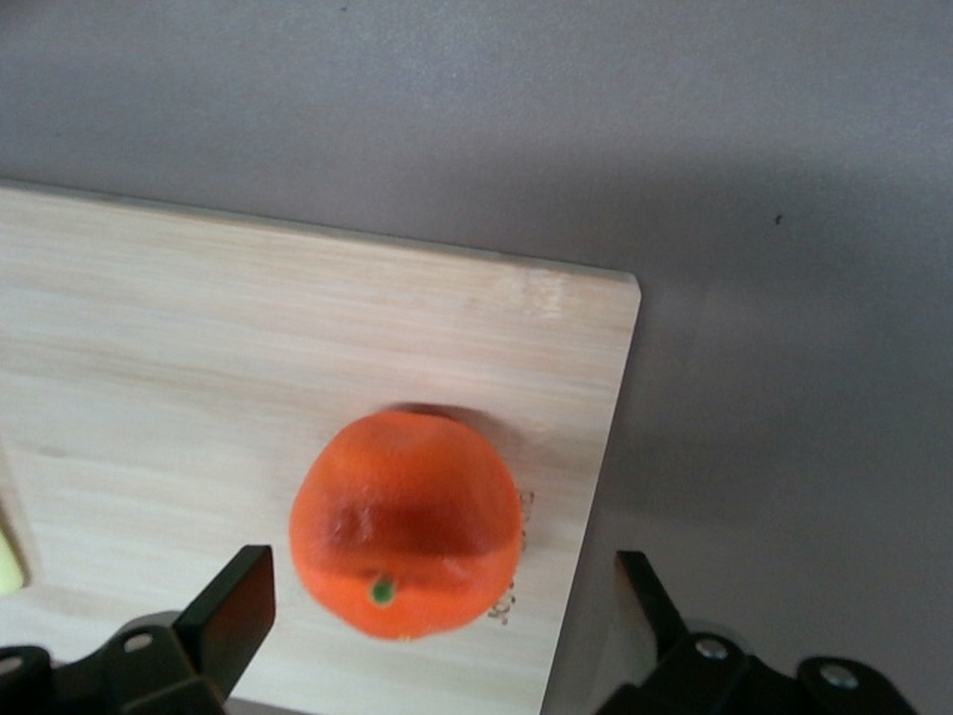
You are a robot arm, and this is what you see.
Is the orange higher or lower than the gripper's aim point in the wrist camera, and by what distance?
0.6 in up
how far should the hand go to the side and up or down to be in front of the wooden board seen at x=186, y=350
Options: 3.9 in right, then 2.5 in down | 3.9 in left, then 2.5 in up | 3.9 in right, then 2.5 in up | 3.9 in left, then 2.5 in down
3.9 in left, then 2.5 in up
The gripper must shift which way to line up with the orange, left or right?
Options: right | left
left
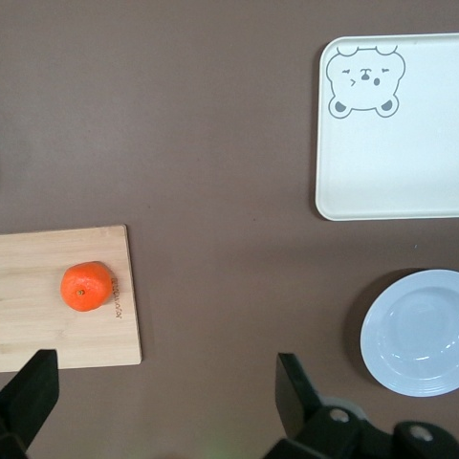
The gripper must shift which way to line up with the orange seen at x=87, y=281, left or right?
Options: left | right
left
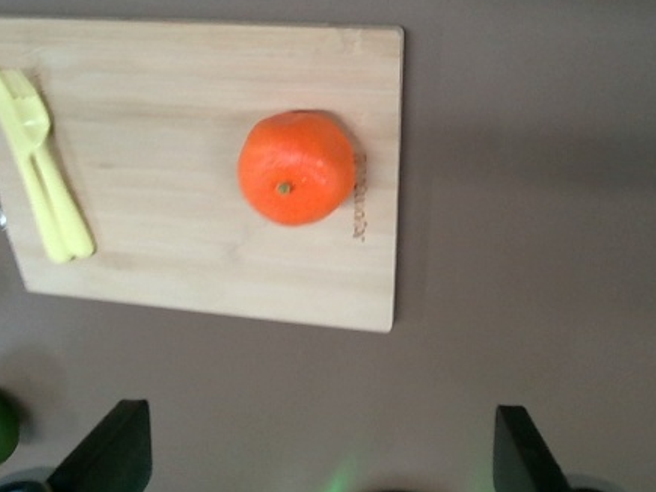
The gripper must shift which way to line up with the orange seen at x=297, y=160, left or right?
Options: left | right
left
